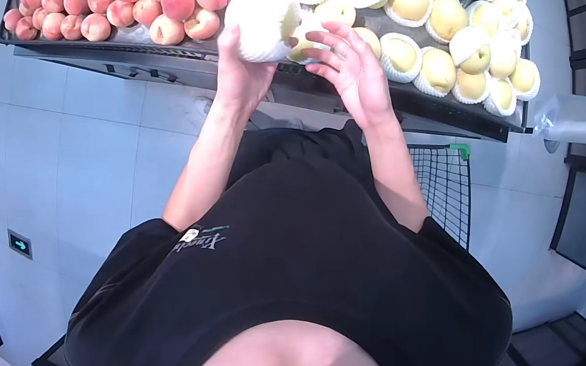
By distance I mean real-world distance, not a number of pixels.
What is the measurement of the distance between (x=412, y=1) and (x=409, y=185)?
37.7cm

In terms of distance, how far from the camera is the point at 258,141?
0.570 metres

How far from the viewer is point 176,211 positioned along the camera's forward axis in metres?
0.424

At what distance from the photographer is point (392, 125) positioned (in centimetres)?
38.9

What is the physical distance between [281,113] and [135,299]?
1423 millimetres

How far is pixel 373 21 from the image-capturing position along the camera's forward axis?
1.918 feet

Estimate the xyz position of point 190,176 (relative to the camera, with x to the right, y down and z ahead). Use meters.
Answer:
(-0.144, -0.007, 0.410)

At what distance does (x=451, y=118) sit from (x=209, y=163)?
2.258 ft

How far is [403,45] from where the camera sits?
0.562 m

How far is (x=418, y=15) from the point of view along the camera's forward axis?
52.8 centimetres

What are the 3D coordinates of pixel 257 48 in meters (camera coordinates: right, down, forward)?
(-0.037, -0.152, 0.320)

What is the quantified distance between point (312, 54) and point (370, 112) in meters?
0.115

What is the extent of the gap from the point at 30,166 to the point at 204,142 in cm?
211.4

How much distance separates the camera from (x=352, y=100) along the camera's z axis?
414 millimetres

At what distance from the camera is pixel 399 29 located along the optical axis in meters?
0.584

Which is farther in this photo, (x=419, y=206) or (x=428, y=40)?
(x=428, y=40)

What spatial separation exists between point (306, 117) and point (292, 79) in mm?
315

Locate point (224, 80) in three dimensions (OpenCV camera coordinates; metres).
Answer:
(-0.081, -0.123, 0.343)

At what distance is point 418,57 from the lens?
22.54 inches
